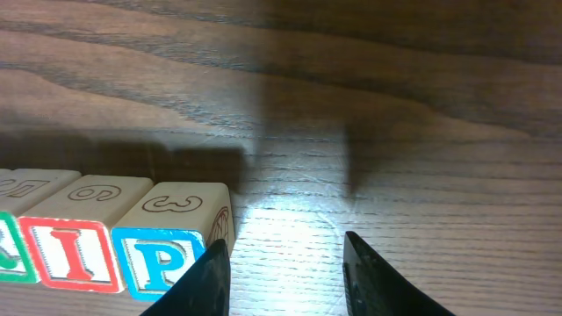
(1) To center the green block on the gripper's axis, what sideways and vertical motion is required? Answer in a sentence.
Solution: I'd say 0.089 m to the left and 0.005 m down.
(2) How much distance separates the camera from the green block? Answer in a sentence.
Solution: The camera is 0.097 m from the green block.
